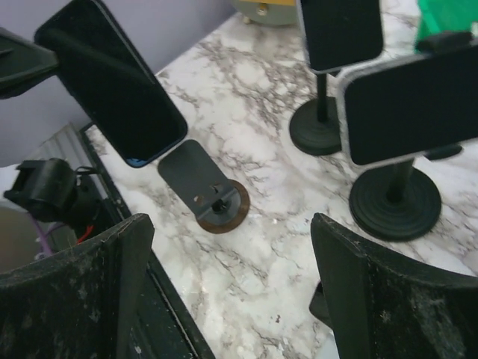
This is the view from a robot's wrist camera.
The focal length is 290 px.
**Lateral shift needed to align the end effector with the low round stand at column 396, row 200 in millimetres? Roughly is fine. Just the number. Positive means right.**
206

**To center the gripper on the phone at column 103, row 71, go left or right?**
left

